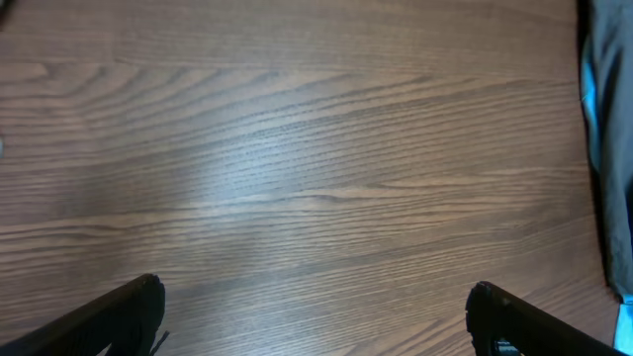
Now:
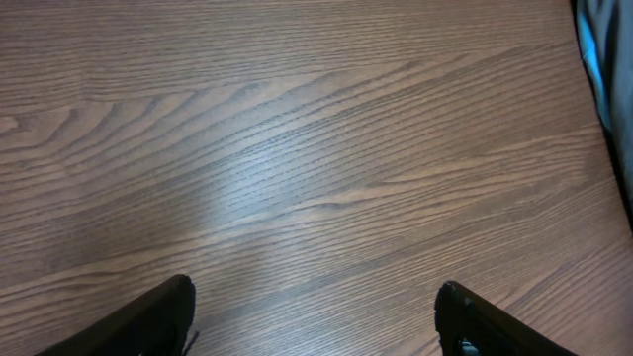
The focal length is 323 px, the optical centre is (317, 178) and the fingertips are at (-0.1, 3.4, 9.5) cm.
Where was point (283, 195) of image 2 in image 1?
[286, 181]
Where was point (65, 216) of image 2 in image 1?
[78, 167]
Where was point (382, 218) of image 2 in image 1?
[375, 218]
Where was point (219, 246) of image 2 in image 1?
[219, 220]
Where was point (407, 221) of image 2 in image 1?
[399, 224]
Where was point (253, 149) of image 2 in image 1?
[265, 133]
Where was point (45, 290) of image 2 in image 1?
[49, 234]
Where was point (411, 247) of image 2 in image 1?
[399, 250]
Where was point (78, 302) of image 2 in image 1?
[79, 250]
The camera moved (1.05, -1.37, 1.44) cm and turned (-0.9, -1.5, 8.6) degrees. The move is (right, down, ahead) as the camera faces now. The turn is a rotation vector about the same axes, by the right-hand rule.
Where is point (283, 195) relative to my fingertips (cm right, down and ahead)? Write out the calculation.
Match in image 1: (286, 181)
Lens distortion: small
With the camera's turn undone = (286, 181) rotated by (0.9, 1.5, -8.6) degrees = (295, 180)
Disparity in y = 180 - 195 = -15 px
Pixels from centre = 180 - 178 = 2 px
Depth = (focal length · move down - pixels from centre · move ahead) / disparity = (323 · (-1.37) - 2 · 1.44) / (-15) = (-442.51 - 2.88) / (-15) = -445.39 / (-15) = 29.7 cm
Right of the camera = (x - centre x) · depth / focal length = (283 - 317) · 29.7 / 323 = -3.1 cm
Down from the camera = (y - centre y) · depth / focal length = (195 - 178) · 29.7 / 323 = 1.6 cm
From the fingertips = (right, down, depth) - fingertips = (-3.1, 1.6, 29.7) - (-0.1, 3.4, 9.5) = (-3.0, -1.8, 20.2) cm
Between the fingers? no
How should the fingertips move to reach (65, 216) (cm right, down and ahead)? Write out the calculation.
Match in image 1: (78, 167)
Lens distortion: small
With the camera's turn undone = (78, 167) rotated by (0.9, 1.5, -8.6) degrees = (92, 197)
Disparity in x = 92 - 65 = 27 px
Pixels from centre = 92 - 317 = -225 px
Depth = (focal length · move right - pixels from centre · move ahead) / disparity = (323 · 1.05 - (-225) · 1.44) / 27 = (339.15 - (-324)) / 27 = 663.15 / 27 = 24.6 cm
Right of the camera ≈ -19.5 cm
Down from the camera ≈ 2.9 cm
From the fingertips = (right, down, depth) - fingertips = (-19.5, 2.9, 24.6) - (-0.1, 3.4, 9.5) = (-19.4, -0.5, 15.1) cm
Between the fingers? no
